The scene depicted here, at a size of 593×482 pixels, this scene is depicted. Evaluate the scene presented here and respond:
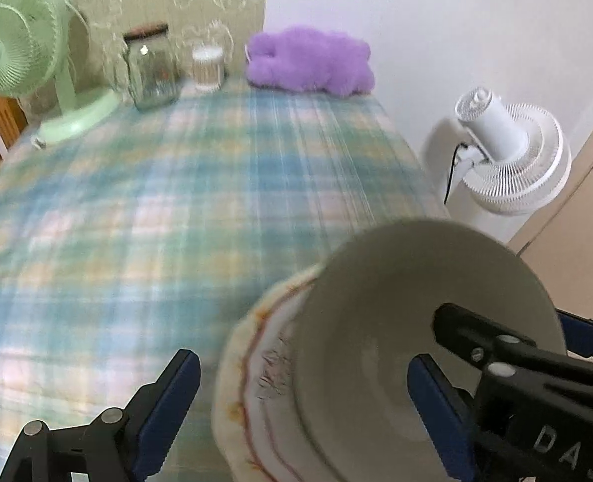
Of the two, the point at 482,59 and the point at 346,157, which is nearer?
the point at 346,157

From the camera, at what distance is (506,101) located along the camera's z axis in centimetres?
60.5

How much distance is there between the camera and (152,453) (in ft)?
0.202

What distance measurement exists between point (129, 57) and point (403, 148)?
43.4cm

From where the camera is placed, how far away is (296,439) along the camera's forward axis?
143 millimetres

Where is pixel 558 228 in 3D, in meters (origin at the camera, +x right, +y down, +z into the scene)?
(0.947, -0.075, 0.808)

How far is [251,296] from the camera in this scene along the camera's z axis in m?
0.249

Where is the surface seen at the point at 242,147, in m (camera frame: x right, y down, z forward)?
(-0.068, -0.120, 0.374)

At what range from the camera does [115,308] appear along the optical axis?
0.226 metres

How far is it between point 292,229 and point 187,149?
0.607 ft

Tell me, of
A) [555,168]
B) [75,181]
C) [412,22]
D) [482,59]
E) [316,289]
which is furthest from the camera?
[482,59]

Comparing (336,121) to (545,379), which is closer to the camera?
(545,379)

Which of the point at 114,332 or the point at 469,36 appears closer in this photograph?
the point at 114,332

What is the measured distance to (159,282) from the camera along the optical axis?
24.8cm

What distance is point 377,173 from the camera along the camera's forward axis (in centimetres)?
36.9

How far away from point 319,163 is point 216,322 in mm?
229

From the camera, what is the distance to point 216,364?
210mm

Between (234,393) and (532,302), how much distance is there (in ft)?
0.556

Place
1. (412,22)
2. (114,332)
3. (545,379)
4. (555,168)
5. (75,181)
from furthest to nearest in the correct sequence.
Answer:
1. (412,22)
2. (555,168)
3. (75,181)
4. (114,332)
5. (545,379)

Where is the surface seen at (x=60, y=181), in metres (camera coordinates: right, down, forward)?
(-0.315, -0.088, 0.316)

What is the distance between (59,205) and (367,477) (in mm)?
400

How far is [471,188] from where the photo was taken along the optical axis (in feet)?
1.926

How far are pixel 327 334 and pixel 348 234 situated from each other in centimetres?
19.3
